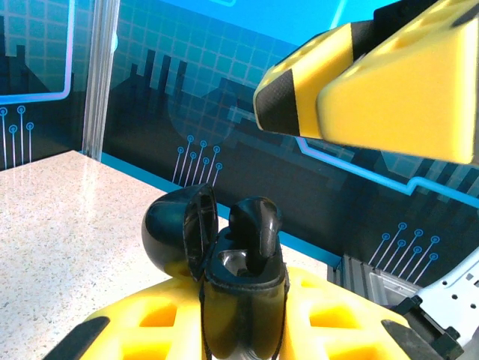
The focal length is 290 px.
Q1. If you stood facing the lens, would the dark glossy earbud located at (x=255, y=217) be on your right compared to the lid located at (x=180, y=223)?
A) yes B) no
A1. B)

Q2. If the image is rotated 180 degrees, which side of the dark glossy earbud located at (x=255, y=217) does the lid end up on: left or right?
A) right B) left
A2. A)

